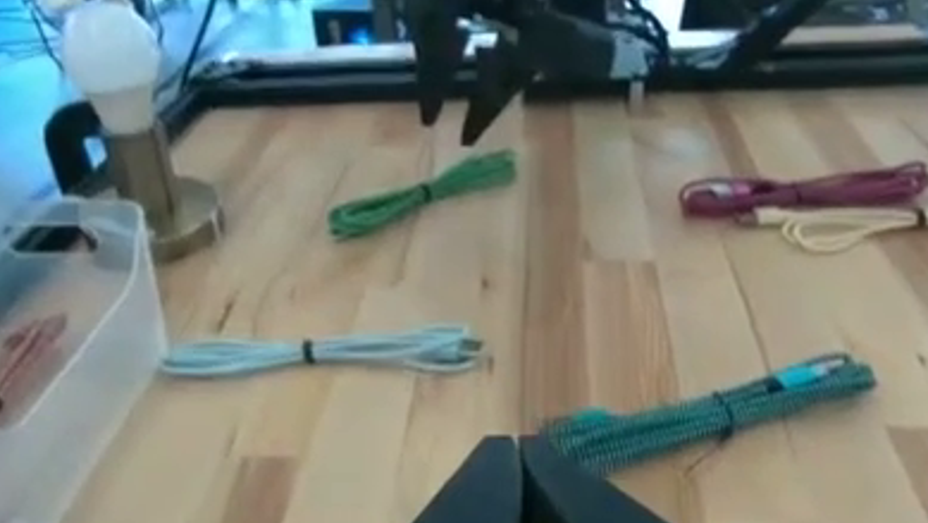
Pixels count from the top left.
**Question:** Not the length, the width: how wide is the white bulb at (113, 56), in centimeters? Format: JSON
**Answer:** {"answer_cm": 5.3}

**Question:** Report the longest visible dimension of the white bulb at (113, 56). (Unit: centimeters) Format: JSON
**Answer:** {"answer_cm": 7.6}

